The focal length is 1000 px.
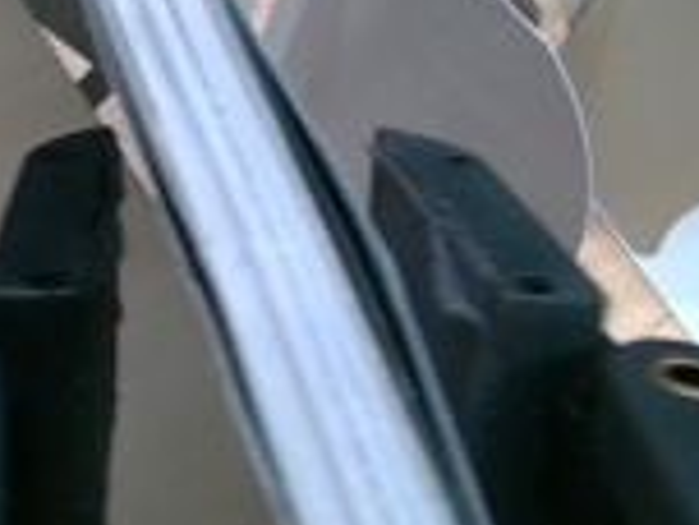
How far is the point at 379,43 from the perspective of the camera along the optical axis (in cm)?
24.8

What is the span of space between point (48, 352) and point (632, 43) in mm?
311

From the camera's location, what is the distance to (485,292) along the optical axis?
8.4 centimetres

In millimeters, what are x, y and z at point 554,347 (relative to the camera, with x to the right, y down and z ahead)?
(15, 6, 83)

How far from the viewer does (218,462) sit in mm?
158

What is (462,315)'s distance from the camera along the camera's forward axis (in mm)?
87

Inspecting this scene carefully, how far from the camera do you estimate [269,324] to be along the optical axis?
0.238 ft

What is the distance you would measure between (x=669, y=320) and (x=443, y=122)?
181mm

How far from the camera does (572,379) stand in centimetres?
8.4

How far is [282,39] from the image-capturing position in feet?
0.885

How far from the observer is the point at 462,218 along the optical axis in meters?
0.093

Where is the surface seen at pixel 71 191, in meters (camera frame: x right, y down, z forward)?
(-0.026, -0.007, 0.091)

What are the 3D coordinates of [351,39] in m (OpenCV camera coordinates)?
(0.000, -0.057, 0.256)

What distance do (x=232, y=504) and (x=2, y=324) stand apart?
0.091 meters

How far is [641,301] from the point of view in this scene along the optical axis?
390 millimetres
